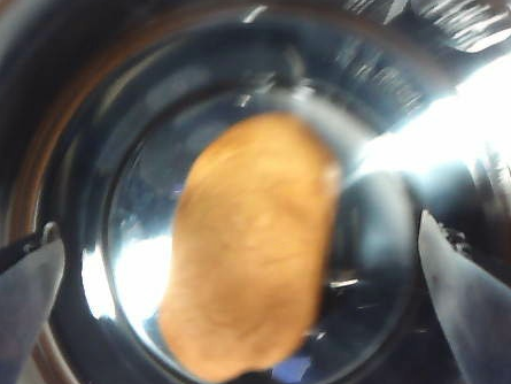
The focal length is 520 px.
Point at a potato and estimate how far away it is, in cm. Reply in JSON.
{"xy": [250, 243], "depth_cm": 16.0}
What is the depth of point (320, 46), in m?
0.207
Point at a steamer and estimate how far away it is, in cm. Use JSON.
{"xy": [444, 13], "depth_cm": 16.9}
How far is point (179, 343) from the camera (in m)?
0.162
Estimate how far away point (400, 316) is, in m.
0.205
